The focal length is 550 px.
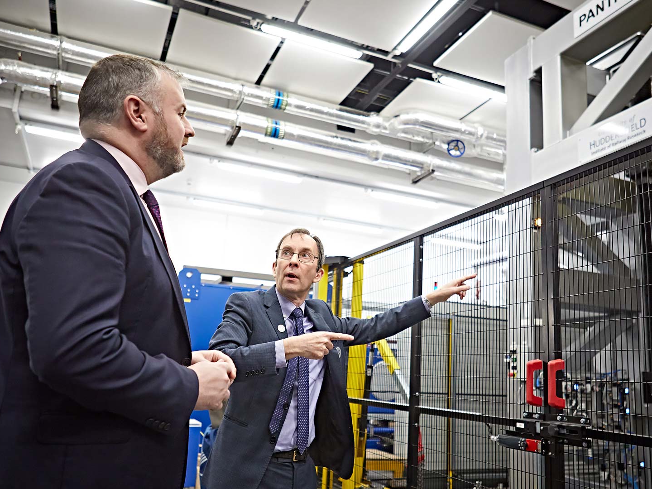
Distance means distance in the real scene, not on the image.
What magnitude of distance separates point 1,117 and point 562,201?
8870 millimetres

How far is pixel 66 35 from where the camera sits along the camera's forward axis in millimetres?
7423

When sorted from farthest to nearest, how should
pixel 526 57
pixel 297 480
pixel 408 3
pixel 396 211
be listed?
pixel 396 211
pixel 408 3
pixel 526 57
pixel 297 480

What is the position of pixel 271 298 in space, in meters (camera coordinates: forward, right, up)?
(2.93, -0.29, -0.28)

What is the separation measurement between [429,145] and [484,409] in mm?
7441

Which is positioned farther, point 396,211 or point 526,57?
point 396,211

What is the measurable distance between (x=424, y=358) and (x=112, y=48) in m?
6.51

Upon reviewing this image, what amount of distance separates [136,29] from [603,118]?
5.89 metres

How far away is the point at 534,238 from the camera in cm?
261

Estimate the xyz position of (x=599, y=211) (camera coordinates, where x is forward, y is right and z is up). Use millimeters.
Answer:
(2335, 1183, 142)

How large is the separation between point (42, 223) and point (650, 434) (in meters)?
2.16

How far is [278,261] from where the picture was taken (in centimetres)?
306

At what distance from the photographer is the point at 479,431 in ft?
12.3

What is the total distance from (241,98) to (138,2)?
1761 mm

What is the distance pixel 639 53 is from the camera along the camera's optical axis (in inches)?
135

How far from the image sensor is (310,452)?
276 cm

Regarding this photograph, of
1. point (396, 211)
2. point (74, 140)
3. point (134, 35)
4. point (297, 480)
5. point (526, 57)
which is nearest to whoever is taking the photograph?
point (297, 480)

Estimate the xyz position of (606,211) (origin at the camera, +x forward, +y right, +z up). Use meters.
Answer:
(2.30, 1.19, 0.14)

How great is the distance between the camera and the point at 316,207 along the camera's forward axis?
12660 millimetres

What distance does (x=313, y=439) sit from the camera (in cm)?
277

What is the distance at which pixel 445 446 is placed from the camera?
3.25m

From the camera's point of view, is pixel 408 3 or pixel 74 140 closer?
pixel 408 3

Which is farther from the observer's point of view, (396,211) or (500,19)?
(396,211)
